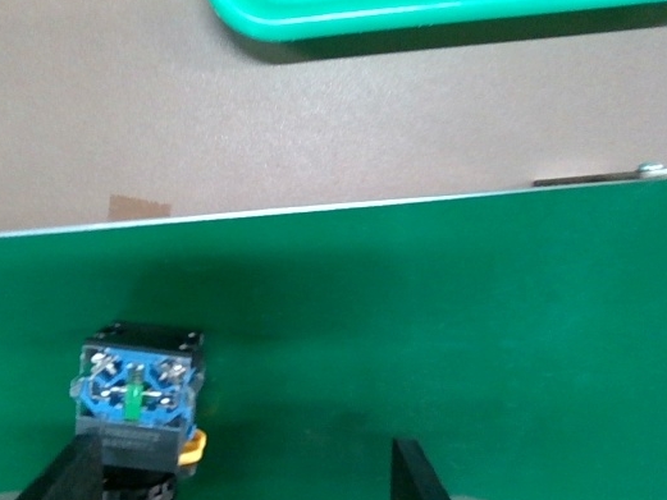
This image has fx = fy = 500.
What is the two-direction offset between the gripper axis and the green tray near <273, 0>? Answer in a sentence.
The in-plane displacement from the gripper axis to the green tray near <273, 0> amounts to 0.7 centimetres right and 17.1 centimetres up.
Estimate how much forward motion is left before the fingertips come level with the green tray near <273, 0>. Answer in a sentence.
The remaining forward travel before the fingers are even with the green tray near <273, 0> is 7.2 centimetres.
